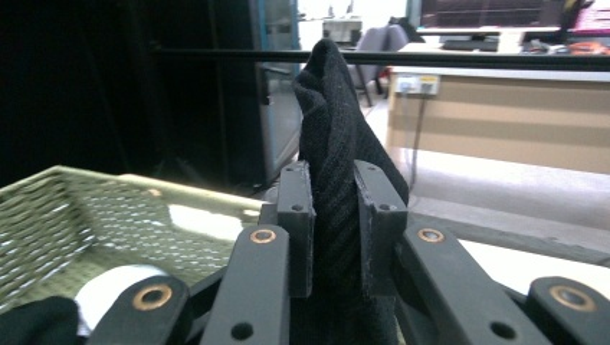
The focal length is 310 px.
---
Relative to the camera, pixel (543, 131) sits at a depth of 120.6 cm.
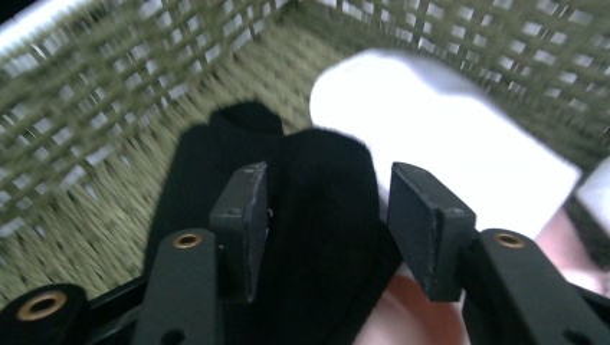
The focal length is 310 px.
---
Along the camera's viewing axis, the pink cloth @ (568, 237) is 11.8 cm out.
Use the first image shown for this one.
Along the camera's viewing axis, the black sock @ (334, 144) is 10.8 cm out.
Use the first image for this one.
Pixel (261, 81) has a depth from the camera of 142.9 cm.
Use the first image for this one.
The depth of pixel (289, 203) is 8.2 cm.
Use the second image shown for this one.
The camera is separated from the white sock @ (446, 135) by 12.9 cm.
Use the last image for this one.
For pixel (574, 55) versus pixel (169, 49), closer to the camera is pixel (574, 55).
